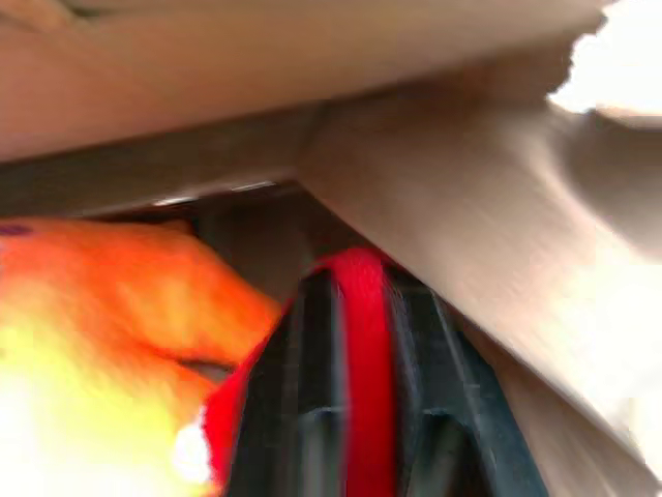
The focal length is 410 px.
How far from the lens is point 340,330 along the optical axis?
0.238ft

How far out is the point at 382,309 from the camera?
7.6 cm

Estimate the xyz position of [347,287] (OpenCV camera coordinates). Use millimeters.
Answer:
(4, 8, 81)

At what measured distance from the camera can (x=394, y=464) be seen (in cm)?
6.3

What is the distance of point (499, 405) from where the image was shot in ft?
0.201

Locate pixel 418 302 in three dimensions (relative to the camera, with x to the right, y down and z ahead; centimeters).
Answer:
(1.7, 1.1, 7.6)

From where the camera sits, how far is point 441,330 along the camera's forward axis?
0.233 ft

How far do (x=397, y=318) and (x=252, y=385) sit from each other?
0.091ft

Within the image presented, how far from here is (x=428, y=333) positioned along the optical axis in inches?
2.77

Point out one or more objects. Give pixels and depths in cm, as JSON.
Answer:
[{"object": "red plush toy", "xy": [363, 342], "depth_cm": 7.2}]

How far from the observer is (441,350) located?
6.8 centimetres

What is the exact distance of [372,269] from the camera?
0.085 metres
